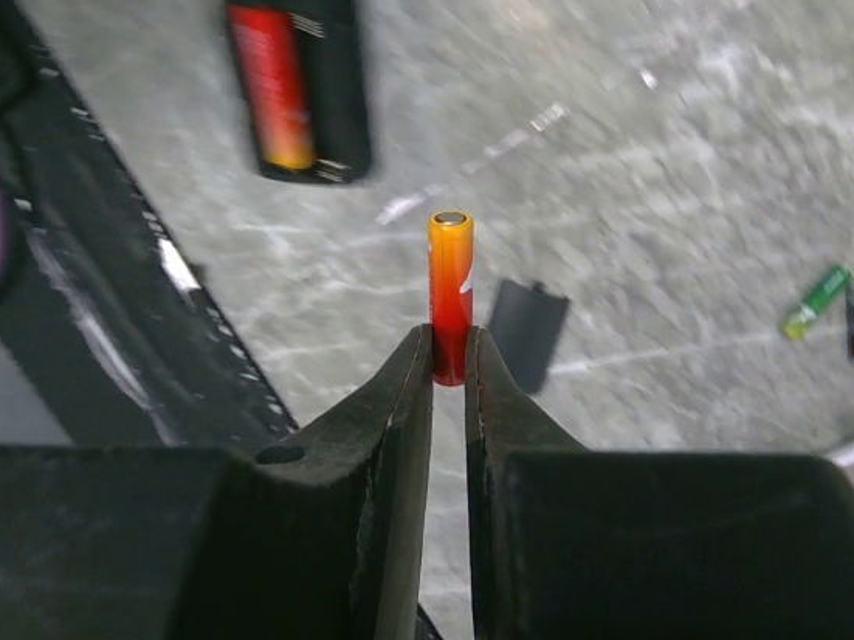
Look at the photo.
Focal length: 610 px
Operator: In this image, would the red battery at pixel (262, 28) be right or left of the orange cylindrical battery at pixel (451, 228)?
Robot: Left.
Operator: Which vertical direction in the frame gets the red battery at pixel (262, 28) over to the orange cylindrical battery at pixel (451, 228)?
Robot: Down.
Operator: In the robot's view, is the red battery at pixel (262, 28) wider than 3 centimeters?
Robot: No.
